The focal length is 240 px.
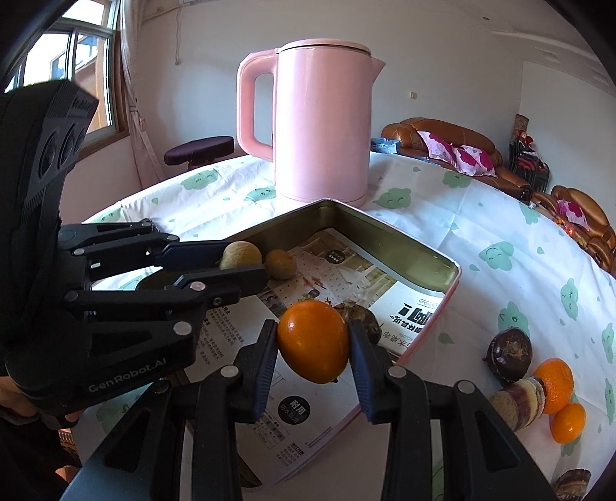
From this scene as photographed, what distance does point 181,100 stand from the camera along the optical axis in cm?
154.8

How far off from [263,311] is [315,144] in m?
0.20

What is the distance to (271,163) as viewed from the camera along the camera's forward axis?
40.9cm

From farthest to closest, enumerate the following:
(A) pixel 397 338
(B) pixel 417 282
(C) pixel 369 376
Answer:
(B) pixel 417 282, (A) pixel 397 338, (C) pixel 369 376

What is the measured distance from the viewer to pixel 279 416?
11.8 centimetres

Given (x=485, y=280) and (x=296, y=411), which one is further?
(x=485, y=280)

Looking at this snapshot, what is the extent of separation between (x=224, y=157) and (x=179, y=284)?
1.98 meters

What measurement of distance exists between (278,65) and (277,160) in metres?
0.14

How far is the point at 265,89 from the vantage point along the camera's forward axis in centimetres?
174.5

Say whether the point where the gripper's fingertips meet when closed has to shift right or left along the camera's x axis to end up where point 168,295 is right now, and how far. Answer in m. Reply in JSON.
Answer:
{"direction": "left", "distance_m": 0.061}

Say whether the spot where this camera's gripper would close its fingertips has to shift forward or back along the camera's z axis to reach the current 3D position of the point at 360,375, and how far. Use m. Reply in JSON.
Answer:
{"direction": "back", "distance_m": 0.045}

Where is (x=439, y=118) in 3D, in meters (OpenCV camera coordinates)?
(1.626, -1.871, 2.247)

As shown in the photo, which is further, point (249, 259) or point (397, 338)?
point (397, 338)

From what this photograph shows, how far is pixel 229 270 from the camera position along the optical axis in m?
0.12

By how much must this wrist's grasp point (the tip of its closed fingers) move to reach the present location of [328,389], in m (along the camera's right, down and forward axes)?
(0.010, 0.040, 0.003)

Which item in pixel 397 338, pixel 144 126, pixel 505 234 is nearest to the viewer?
pixel 397 338

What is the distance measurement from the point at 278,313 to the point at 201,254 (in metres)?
0.07

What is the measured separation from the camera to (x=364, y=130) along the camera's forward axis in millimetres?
259

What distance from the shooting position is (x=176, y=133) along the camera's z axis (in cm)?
174.3

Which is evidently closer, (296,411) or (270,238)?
(296,411)

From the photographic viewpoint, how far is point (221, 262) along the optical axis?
0.446ft

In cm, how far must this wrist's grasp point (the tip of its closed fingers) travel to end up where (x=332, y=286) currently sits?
7.7

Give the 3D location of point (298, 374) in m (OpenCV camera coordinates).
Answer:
(-0.006, 0.051, 0.103)

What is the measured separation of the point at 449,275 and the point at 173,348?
18.4 centimetres

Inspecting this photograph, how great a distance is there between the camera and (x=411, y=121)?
213.6 centimetres

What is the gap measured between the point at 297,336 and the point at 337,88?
10.14 inches

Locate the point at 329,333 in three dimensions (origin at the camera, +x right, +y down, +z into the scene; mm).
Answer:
(8, 30, 101)
